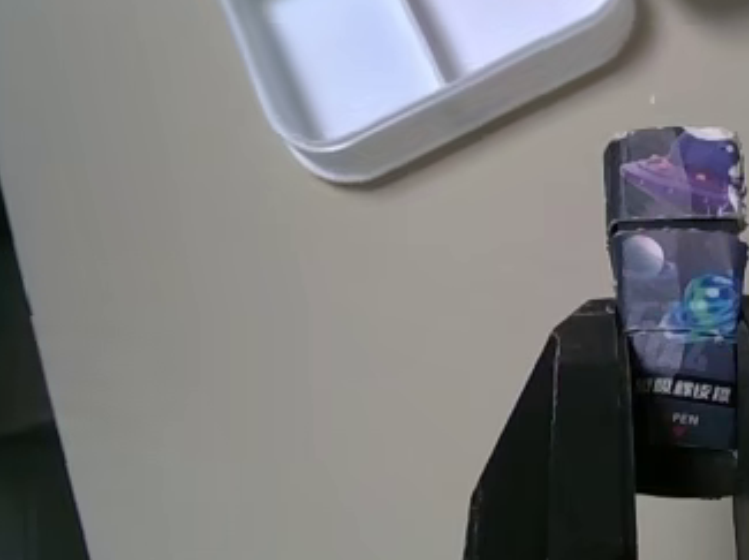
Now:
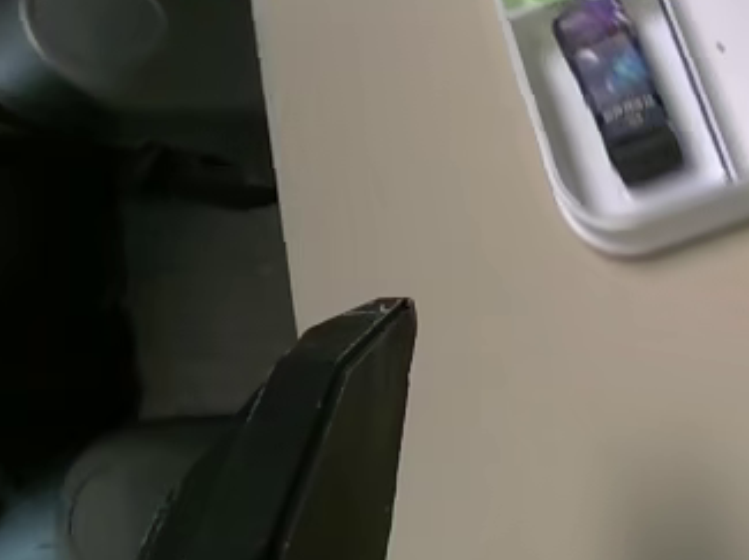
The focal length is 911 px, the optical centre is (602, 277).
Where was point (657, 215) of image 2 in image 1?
[380, 133]
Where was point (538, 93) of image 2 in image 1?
[250, 30]
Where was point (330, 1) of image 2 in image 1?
out of view
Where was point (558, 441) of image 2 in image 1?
[310, 374]
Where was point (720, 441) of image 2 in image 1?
[467, 348]
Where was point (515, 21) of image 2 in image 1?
out of view
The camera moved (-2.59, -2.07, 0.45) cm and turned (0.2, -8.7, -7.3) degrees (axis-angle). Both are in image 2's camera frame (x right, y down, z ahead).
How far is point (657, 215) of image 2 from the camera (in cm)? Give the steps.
Match in image 1: (380, 133)
Lens distortion: small
Without the rotation = (380, 133) rotated by (-0.2, 8.7, 7.3) degrees = (541, 122)
Shift in x = 541 - 657 = -116 px
Pixels from centre = 541 - 602 = -61 px
Depth = (focal length * move right - pixels from centre * move ahead) / shift = (911 * (-2.59) - (-61) * 0.45) / (-116) = (-2359.49 - (-27.45)) / (-116) = -2332.04 / (-116) = 20.1 cm
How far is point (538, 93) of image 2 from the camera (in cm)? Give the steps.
Match in image 1: (250, 30)
Lens distortion: small
Without the rotation = (250, 30) rotated by (-0.2, 8.7, 7.3) degrees = (433, 11)
Shift in x = 433 - 538 = -105 px
Pixels from centre = 433 - 602 = -169 px
Depth = (focal length * move right - pixels from centre * move ahead) / shift = (911 * (-2.59) - (-169) * 0.45) / (-105) = (-2359.49 - (-76.05)) / (-105) = -2283.44 / (-105) = 21.7 cm
